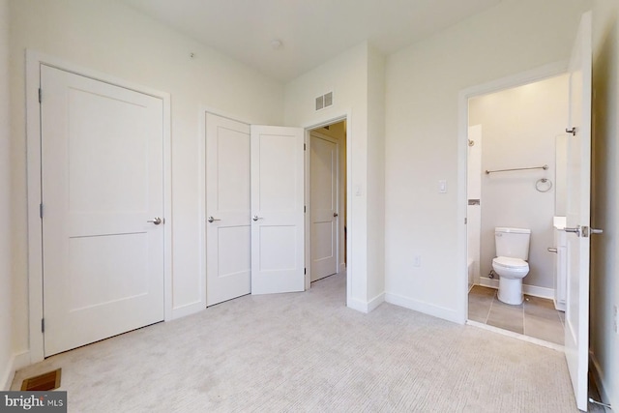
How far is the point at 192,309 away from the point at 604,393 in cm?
300

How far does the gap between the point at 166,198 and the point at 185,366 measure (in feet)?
4.61

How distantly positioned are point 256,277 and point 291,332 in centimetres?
106

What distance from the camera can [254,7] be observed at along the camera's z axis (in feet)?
6.83

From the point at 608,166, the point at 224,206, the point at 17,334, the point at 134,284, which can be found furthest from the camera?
the point at 224,206

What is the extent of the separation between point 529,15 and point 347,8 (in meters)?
1.40

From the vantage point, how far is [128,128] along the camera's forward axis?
2.09 metres

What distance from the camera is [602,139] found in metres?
1.49

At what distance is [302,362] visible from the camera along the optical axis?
5.55ft

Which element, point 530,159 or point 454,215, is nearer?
point 454,215

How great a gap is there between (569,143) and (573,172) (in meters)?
0.29

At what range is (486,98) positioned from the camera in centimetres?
322

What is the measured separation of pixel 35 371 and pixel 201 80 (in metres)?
2.66

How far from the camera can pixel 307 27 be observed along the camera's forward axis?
7.59ft

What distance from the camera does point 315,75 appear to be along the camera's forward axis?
298cm

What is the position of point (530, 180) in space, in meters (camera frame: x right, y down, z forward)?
(2.65, -0.31, 2.95)

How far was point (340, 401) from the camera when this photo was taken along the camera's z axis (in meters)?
1.35

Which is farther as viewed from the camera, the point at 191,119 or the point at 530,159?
the point at 530,159

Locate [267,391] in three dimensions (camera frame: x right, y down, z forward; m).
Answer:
(-0.24, 1.07, 1.43)

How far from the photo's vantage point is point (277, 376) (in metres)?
1.55

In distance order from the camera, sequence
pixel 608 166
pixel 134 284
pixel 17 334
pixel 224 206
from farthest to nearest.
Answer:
pixel 224 206 > pixel 134 284 > pixel 17 334 > pixel 608 166

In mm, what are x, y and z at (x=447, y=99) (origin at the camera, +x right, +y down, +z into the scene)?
(1301, -1013, 2322)

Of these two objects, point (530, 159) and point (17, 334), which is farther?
point (530, 159)
